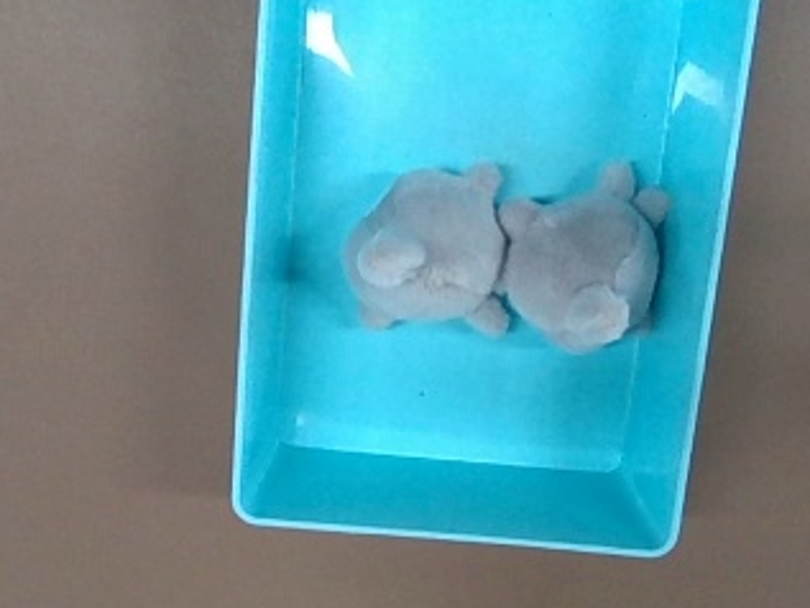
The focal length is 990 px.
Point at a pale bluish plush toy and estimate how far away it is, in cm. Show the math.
Location: (425, 254)
Edge pixels: (421, 171), (426, 319)
Span in pixels = √((426 − 421)² + (319 − 171)²) = 148 px
True span ≈ 8.2 cm
Distance from the camera = focal length × true span ÷ span in pixels = 990 × 8.2 ÷ 148 = 54.9 cm
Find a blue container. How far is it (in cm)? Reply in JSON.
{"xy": [425, 42], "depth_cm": 58.3}
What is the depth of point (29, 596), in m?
0.658
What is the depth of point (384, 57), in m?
0.586
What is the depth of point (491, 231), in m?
0.558
